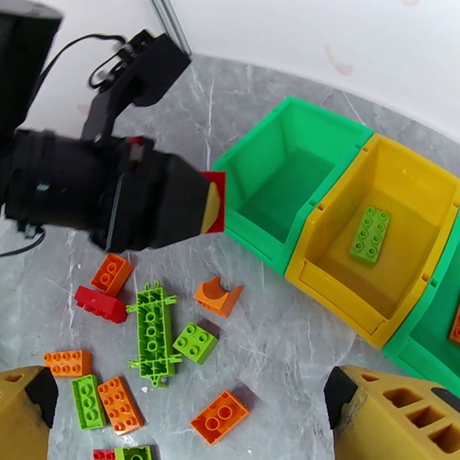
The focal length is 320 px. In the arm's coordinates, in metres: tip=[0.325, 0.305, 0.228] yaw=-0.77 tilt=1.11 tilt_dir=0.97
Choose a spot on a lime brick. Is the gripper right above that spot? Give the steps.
Lime brick: at (370, 234)
Spot straight below the gripper: (263, 408)
Gap right in the image ~ 0.137 m
Gap up in the image ~ 0.154 m
Image right, in the arm's axes = (cos(yaw), sin(yaw)) = (cos(-0.77), sin(-0.77)) = (0.718, -0.696)
Image up, in the arm's axes = (-sin(yaw), cos(yaw)) = (0.696, 0.718)
Move = gap right * image right + gap up * image up = 0.137 * (0.718, -0.696) + 0.154 * (0.696, 0.718) = (0.206, 0.015) m
Target = tip + move = (0.325, 0.305) + (0.206, 0.015) = (0.531, 0.320) m
Distance to move = sqrt(0.206**2 + 0.015**2) = 0.207 m
Lined up (within 0.02 m)? 0.207 >= 0.02, so no
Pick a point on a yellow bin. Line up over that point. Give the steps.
Yellow bin: at (335, 291)
Spot straight below the gripper: (263, 408)
Gap right in the image ~ 0.079 m
Gap up in the image ~ 0.091 m
Image right, in the arm's axes = (cos(yaw), sin(yaw)) = (cos(-0.77), sin(-0.77)) = (0.718, -0.696)
Image up, in the arm's axes = (-sin(yaw), cos(yaw)) = (0.696, 0.718)
Move = gap right * image right + gap up * image up = 0.079 * (0.718, -0.696) + 0.091 * (0.696, 0.718) = (0.120, 0.010) m
Target = tip + move = (0.325, 0.305) + (0.120, 0.010) = (0.445, 0.315) m
Distance to move = sqrt(0.120**2 + 0.010**2) = 0.120 m
Lined up to begin with (within 0.02 m)? 0.120 >= 0.02, so no
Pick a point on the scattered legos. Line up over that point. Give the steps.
Scattered legos: at (153, 333)
Spot straight below the gripper: (263, 408)
Gap right in the image ~ -0.108 m
Gap up in the image ~ 0.087 m
Image right, in the arm's axes = (cos(yaw), sin(yaw)) = (cos(-0.77), sin(-0.77)) = (0.718, -0.696)
Image up, in the arm's axes = (-sin(yaw), cos(yaw)) = (0.696, 0.718)
Move = gap right * image right + gap up * image up = -0.108 * (0.718, -0.696) + 0.087 * (0.696, 0.718) = (-0.017, 0.138) m
Target = tip + move = (0.325, 0.305) + (-0.017, 0.138) = (0.308, 0.443) m
Distance to move = sqrt((-0.017)**2 + 0.138**2) = 0.139 m
Lined up to begin with (within 0.02 m)? 0.139 >= 0.02, so no
